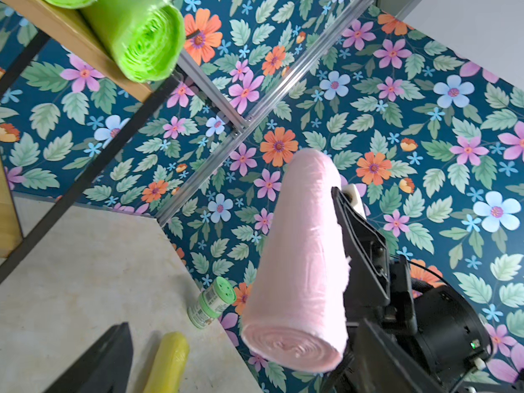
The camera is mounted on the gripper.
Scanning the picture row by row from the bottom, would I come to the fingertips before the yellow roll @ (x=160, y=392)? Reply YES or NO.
NO
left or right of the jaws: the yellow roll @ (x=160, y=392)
left
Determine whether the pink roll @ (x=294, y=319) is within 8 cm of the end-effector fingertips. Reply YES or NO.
YES
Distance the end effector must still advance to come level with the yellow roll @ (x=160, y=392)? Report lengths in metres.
about 0.178 m
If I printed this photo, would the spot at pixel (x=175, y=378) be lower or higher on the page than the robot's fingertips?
lower
